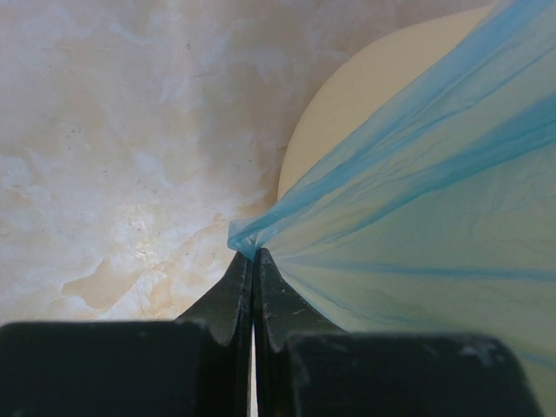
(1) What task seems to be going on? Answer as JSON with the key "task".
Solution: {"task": "pulling or placing a thin plastic bag on a pale yellow object"}
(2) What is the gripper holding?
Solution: The gripper is pinching the edge of a thin, translucent blue plastic sheet or bag.
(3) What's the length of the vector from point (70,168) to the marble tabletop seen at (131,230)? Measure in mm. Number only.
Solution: 47
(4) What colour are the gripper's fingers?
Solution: The gripper's fingers are black.
